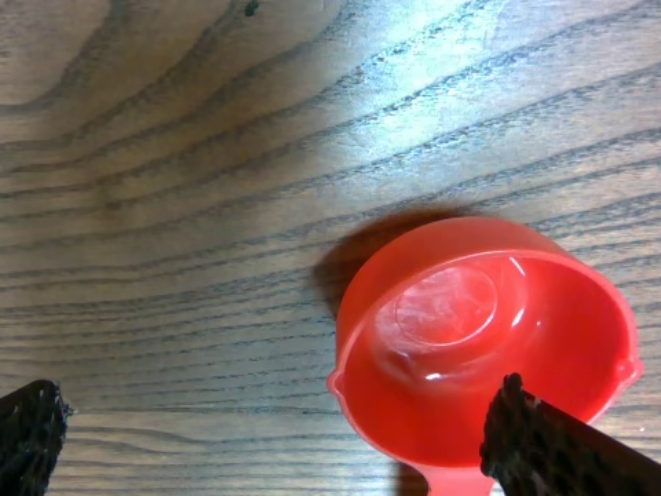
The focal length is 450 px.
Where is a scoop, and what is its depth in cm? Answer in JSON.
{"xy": [475, 305], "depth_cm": 12.1}
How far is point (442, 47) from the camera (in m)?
0.105
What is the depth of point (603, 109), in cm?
10.8
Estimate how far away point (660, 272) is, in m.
0.121
